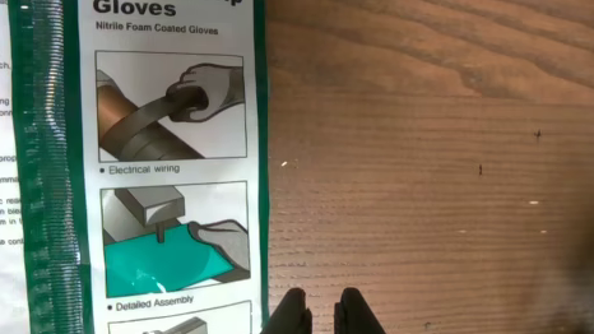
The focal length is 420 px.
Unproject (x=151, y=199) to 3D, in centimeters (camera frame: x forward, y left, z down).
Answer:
(15.1, 5.2, 1.2)

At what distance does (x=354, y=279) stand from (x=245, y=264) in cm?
5.7

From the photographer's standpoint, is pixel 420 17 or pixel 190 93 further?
pixel 420 17

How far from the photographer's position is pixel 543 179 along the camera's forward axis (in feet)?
0.688

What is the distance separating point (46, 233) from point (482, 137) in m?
0.188

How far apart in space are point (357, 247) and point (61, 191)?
0.396 ft

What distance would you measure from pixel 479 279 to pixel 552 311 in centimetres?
5.4

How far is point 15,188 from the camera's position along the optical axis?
14.2cm

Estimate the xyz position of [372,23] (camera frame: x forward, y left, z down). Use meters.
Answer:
(0.181, -0.034, -0.064)

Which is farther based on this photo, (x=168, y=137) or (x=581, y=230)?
(x=581, y=230)

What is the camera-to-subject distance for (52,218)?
144mm

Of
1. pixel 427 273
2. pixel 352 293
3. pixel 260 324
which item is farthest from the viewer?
pixel 427 273

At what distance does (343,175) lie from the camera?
18.6 cm

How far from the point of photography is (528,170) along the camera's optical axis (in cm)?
20.7

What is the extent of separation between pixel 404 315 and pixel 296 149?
9.8 cm

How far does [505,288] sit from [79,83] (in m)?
0.216

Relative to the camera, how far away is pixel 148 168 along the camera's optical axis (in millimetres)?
151

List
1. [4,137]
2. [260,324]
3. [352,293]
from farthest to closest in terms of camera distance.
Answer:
1. [260,324]
2. [4,137]
3. [352,293]

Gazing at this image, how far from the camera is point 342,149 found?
0.184 meters

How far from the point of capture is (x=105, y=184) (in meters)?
0.147

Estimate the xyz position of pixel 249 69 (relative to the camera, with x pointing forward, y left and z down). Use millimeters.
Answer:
(159, 18, -37)

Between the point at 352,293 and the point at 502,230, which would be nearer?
the point at 352,293

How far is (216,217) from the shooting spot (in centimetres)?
15.8
